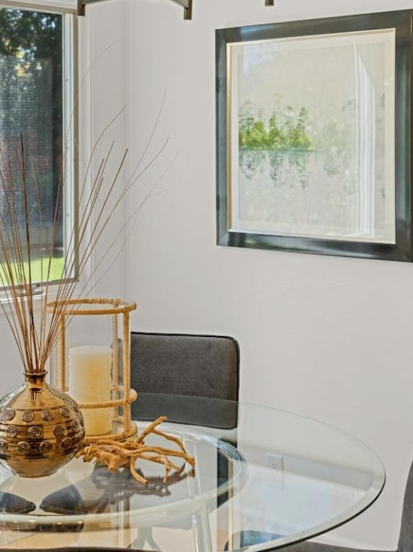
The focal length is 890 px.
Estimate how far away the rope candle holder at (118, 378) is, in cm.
223.8
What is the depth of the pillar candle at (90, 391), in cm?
222.9
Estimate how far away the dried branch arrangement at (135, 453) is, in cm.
210.0
